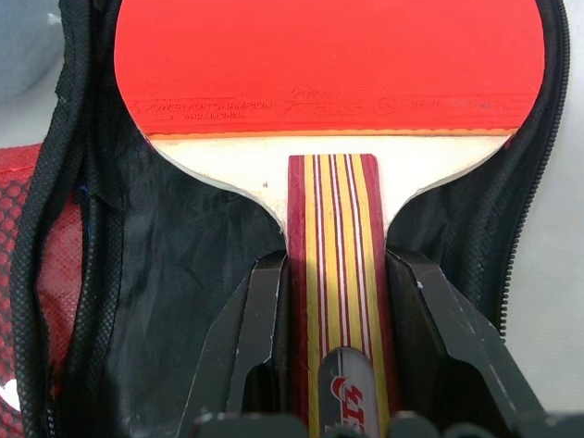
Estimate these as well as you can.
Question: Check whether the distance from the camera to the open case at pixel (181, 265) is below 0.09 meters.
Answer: No.

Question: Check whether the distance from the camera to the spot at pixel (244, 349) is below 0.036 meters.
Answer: No.

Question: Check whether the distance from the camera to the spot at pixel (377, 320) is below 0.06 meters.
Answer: No.

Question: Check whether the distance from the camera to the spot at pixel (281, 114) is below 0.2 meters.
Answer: Yes.

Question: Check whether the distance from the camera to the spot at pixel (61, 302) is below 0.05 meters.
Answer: No.

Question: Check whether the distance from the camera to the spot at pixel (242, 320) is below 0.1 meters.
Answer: Yes.

